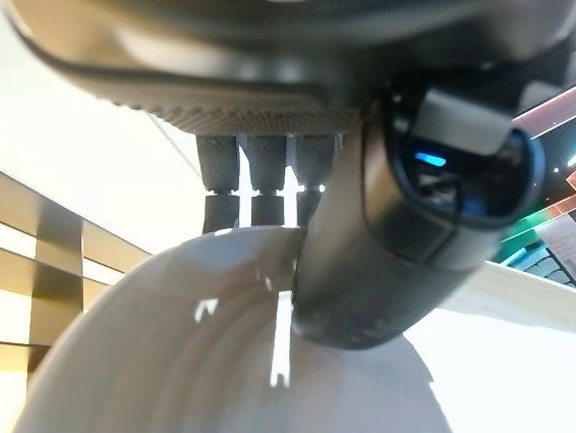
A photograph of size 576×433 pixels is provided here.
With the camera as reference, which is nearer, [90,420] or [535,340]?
[90,420]

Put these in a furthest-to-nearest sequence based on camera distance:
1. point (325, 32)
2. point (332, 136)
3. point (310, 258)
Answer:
1. point (332, 136)
2. point (310, 258)
3. point (325, 32)

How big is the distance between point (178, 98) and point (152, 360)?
6.0cm

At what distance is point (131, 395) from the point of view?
6.8 centimetres

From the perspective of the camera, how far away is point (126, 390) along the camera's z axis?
69 mm

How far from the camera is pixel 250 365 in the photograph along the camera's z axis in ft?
0.261

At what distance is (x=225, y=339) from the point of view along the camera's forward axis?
0.083 metres

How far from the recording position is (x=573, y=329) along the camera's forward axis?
0.114m

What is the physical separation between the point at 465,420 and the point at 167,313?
84 millimetres

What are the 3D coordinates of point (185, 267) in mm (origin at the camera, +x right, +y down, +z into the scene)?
(-29, 15, 89)

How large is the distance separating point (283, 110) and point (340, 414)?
7.1 centimetres

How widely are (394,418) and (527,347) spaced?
0.208ft

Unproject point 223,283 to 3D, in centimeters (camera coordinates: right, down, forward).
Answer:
(-1.9, 2.0, 9.0)

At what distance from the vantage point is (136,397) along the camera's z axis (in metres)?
0.068

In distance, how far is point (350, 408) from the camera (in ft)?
0.246

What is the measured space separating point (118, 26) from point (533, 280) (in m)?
0.166

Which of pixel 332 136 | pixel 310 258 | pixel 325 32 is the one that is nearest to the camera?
pixel 325 32

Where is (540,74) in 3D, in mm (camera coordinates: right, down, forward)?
(40, -23, 48)

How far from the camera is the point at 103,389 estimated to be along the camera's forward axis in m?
0.067

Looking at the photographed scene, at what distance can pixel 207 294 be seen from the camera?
0.288 ft

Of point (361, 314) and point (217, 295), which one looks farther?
point (217, 295)

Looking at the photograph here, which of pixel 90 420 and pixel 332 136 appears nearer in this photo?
pixel 90 420

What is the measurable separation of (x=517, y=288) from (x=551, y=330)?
0.019m
